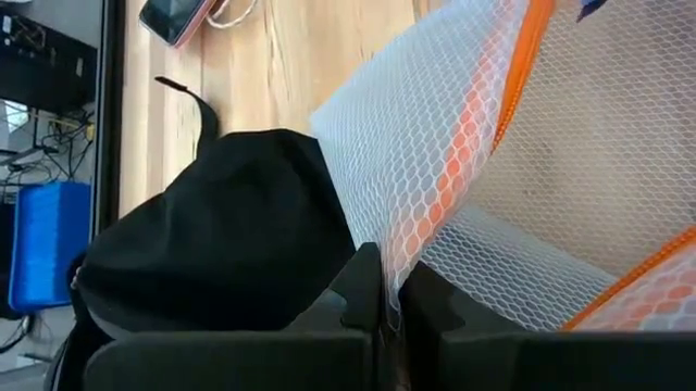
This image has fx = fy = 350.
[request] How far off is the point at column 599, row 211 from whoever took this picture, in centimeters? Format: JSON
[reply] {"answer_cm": 17.8}
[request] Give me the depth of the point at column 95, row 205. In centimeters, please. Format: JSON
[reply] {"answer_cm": 37.6}
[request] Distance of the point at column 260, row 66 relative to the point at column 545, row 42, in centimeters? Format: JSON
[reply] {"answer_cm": 22.1}
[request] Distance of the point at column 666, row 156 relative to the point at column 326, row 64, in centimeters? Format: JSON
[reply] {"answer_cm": 21.8}
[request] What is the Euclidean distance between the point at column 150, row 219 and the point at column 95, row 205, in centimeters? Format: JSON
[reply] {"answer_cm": 22.6}
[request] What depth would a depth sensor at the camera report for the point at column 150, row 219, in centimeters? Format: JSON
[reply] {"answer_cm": 21.2}
